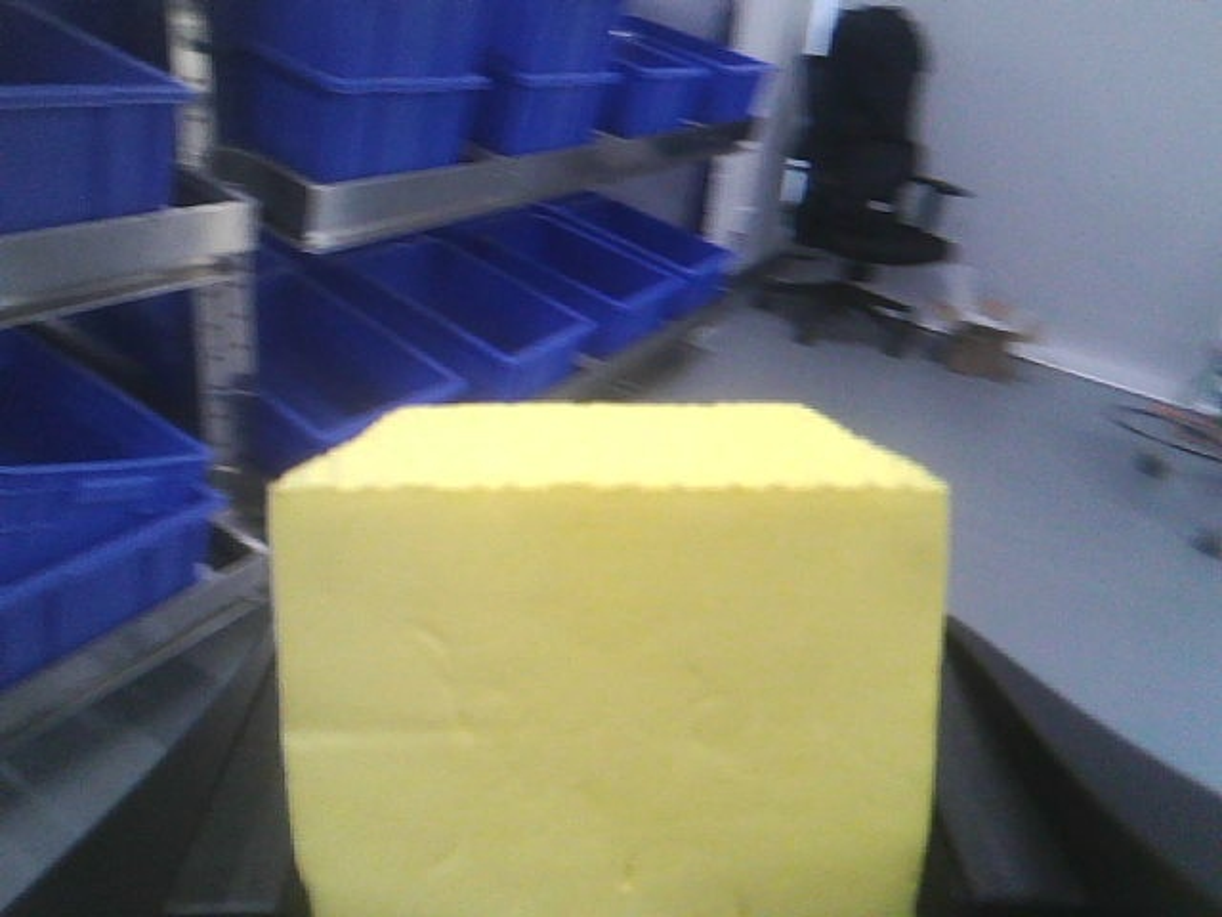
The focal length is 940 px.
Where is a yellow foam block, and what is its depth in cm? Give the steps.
Location: (611, 660)
Opposite edges: (277, 660), (940, 660)
Size in the image = 940 − 277 = 663 px
True size ≈ 5.7 cm
Distance from the camera = focal length × true size / size in the image = 940 × 5.7 / 663 = 8.1 cm
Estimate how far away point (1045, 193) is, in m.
3.167
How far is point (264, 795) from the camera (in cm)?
8.5
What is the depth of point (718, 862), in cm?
8.3
